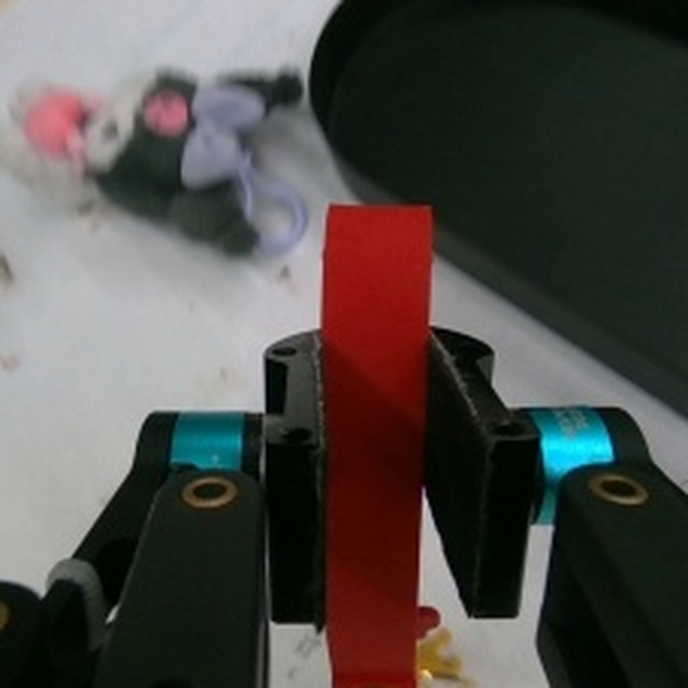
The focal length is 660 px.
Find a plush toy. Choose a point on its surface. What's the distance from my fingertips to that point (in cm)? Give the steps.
Where the fingertips would meet: pixel (355, 399), depth ≈ 11.2 cm
Plush toy: pixel (143, 146), depth ≈ 26.2 cm
Forward = object depth - fingertip depth = 26.2 - 11.2 = 15.0 cm
Right of the fingertips ≈ -7.3 cm
Down from the fingertips ≈ -9.3 cm
Total distance = √(forward² + right² + down²) = √(15.0² + (-7.3)² + (-9.3)²) = 19.1 cm
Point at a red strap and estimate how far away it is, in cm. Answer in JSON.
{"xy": [378, 254], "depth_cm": 8.7}
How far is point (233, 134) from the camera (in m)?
0.264
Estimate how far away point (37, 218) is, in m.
0.337
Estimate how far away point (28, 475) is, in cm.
27.8
